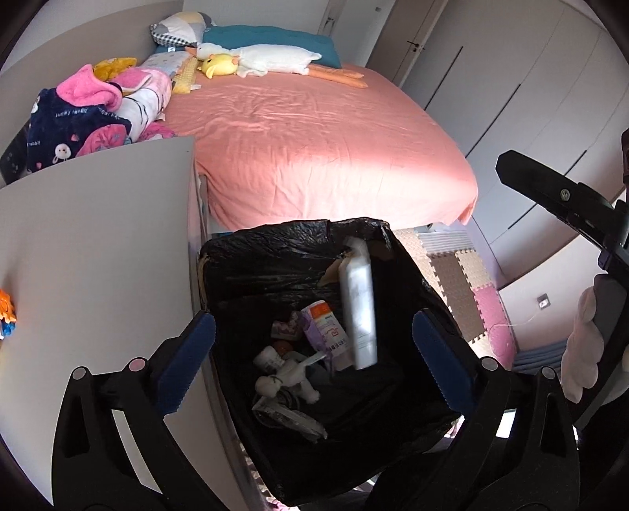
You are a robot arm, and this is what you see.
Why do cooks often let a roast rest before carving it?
Resting helps the meat hold on to its juices when it's cut.
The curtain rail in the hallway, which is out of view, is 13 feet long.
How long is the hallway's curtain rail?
The hallway's curtain rail is 13 feet long.
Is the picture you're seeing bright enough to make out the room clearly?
Yes, it's well lit.
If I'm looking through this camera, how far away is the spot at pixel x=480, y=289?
1358 millimetres
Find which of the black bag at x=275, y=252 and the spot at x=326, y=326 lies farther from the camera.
The spot at x=326, y=326
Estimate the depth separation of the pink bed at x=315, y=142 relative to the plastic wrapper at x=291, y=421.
525 millimetres
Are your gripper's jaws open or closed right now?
My gripper is open, with its two jaws spread apart.
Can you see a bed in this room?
Yes, there is one.
